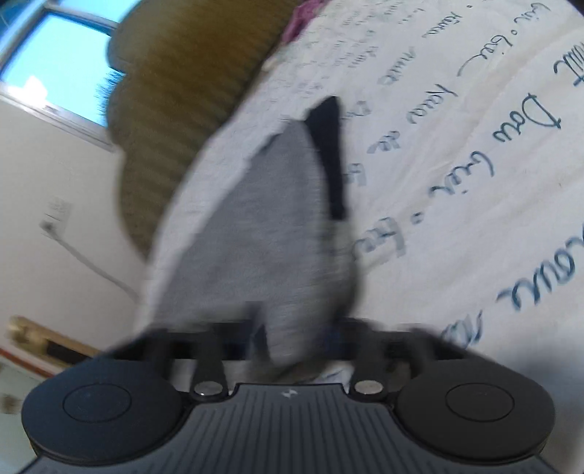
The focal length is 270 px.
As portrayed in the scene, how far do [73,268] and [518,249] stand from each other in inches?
50.93

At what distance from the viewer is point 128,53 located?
836 mm

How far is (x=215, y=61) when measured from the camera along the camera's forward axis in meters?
1.028

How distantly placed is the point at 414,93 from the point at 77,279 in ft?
4.138

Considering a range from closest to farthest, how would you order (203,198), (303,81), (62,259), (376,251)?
(376,251)
(303,81)
(203,198)
(62,259)

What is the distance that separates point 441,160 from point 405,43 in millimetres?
142

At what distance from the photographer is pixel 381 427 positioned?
4.3 cm

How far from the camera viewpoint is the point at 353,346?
7.9 cm

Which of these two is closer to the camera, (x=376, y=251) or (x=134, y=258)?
(x=376, y=251)

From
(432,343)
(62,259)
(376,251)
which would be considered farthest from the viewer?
(62,259)

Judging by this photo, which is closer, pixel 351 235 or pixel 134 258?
pixel 351 235

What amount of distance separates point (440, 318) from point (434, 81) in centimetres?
14.6

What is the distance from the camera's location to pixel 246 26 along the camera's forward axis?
3.475 ft

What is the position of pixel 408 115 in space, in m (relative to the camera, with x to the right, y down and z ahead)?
(0.075, -0.082, 0.149)

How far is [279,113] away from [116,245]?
953 mm

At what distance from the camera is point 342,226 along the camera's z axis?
0.162m

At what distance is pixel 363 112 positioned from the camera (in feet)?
0.633

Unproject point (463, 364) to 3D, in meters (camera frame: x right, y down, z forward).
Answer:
(0.047, 0.033, 0.058)

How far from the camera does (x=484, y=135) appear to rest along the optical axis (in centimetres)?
9.8

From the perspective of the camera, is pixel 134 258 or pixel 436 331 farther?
pixel 134 258

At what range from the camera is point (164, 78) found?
937 mm

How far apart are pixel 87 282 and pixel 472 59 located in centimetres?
129.2

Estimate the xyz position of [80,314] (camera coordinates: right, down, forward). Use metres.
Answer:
(-0.908, 0.302, 0.899)
